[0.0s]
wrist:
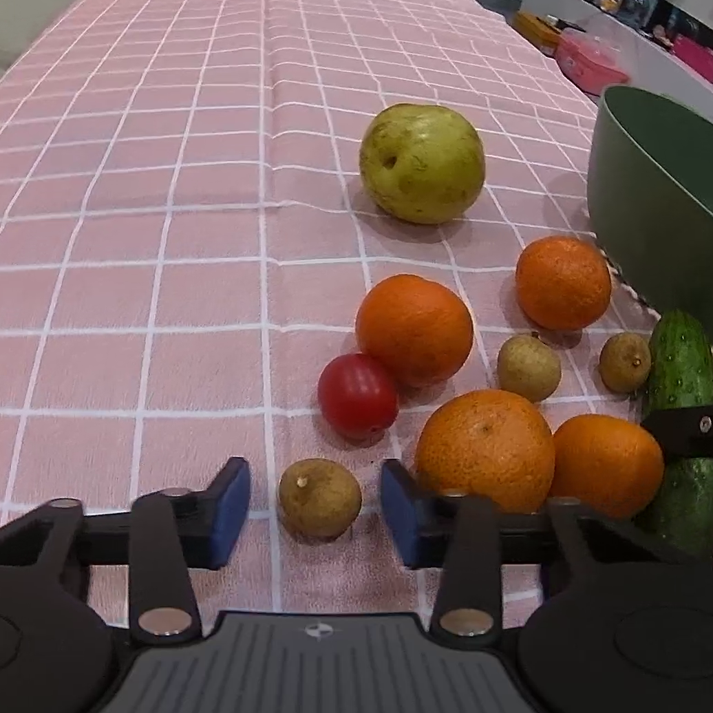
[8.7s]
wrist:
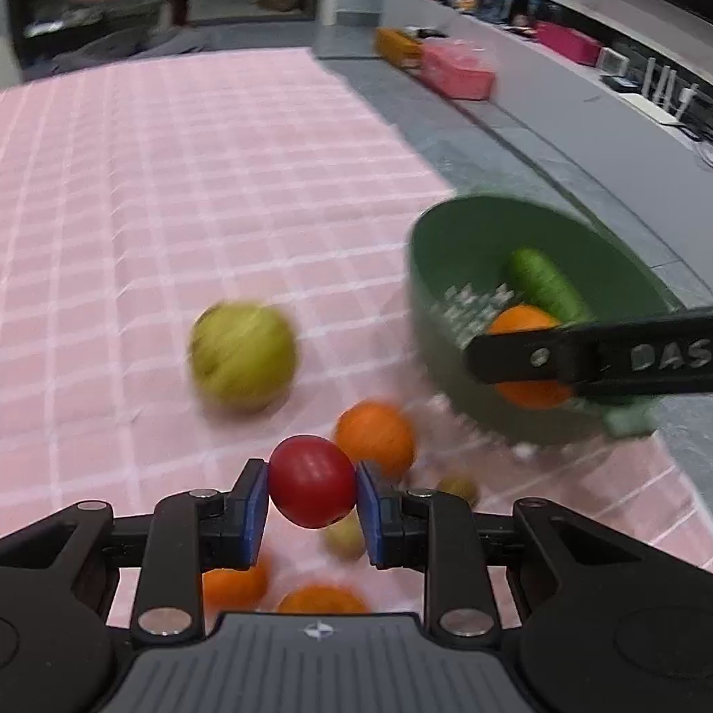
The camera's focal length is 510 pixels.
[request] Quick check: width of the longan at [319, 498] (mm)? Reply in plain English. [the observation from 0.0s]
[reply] Roughly 25 mm.
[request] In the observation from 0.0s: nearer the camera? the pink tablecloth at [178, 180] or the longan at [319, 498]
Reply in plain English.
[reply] The longan, by the look of it.
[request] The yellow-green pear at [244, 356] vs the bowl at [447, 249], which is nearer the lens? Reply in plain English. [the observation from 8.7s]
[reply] The yellow-green pear is closer.
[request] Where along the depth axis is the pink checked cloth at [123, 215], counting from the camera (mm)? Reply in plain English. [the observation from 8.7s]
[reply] Looks like 429 mm.
